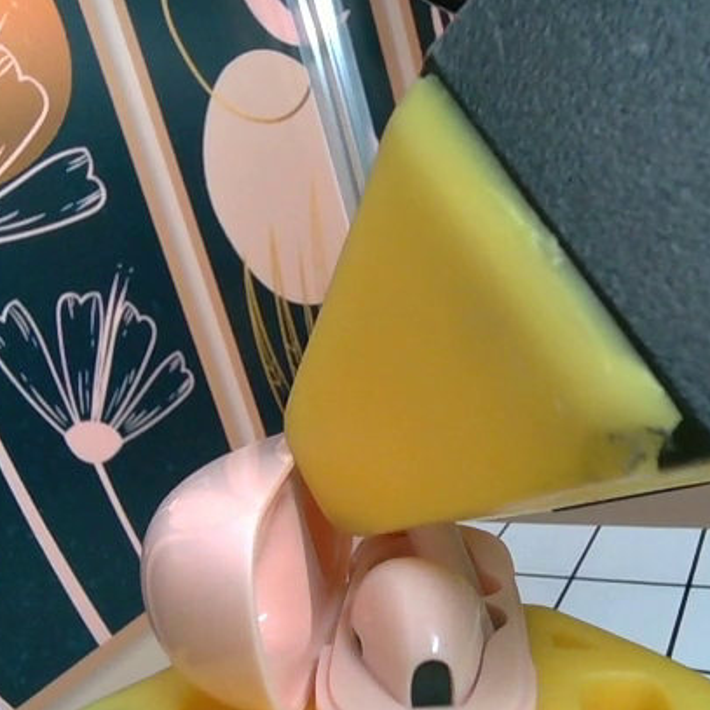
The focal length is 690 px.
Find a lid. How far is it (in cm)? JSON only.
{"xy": [243, 560], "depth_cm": 5.7}
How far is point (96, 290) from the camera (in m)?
0.503
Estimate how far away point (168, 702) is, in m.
0.064
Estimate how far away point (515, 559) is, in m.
0.672
